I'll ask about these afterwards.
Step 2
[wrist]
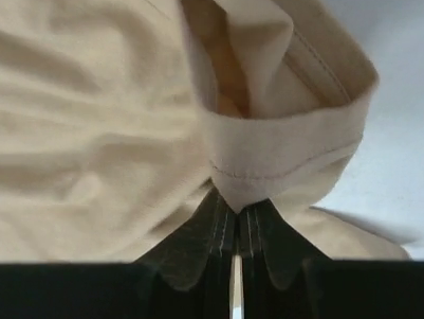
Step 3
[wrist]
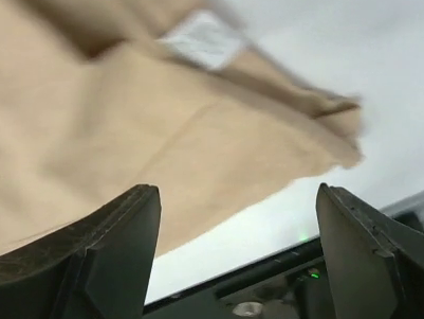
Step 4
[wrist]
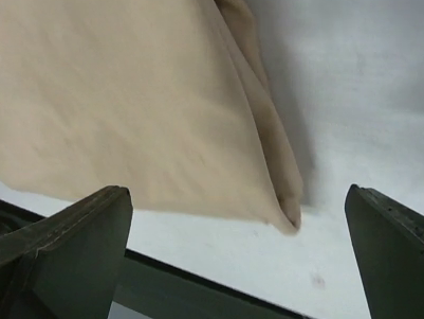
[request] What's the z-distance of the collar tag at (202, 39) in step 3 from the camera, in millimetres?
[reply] 198
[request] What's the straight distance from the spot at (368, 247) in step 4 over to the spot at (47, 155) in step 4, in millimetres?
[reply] 223
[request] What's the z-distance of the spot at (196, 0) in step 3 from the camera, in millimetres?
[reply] 183
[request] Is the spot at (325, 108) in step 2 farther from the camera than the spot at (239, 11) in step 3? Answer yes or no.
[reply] No.
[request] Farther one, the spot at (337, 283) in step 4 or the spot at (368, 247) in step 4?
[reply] spot at (337, 283) in step 4
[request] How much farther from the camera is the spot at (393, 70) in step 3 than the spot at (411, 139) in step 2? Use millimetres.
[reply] 31
